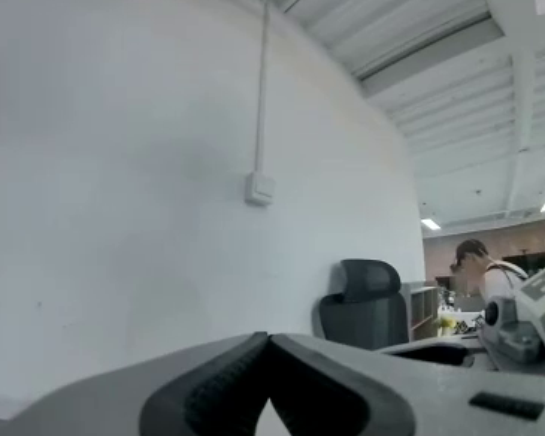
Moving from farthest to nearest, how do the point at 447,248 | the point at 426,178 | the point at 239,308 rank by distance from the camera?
the point at 447,248
the point at 426,178
the point at 239,308

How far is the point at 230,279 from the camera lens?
611 millimetres

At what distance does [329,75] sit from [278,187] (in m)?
1.083

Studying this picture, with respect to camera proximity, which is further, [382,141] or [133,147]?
[382,141]

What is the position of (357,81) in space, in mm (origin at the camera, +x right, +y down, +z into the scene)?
(757, -1221, 1767)

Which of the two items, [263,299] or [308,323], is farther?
[308,323]

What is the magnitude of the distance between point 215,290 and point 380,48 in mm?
2018

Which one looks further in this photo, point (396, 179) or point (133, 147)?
point (396, 179)

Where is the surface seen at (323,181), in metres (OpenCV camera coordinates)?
(0.234, -0.170, 1.019)

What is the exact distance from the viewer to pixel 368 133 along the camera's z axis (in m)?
1.588

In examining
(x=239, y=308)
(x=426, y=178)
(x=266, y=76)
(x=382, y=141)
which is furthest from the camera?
(x=426, y=178)

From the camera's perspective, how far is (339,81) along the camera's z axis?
1474mm

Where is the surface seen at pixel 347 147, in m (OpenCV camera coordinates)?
(0.442, -0.422, 1.269)

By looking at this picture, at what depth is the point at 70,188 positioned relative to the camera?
39.0 cm

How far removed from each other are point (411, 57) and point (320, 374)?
219.3 cm

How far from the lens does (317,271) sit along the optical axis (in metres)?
0.865

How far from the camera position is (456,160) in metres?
2.902

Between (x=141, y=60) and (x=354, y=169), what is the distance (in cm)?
116.1

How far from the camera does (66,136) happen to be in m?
0.393

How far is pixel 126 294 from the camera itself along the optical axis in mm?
429

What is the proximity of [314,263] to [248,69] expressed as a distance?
84.0 cm

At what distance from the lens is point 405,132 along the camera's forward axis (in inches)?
97.50

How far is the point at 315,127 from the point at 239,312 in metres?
0.918
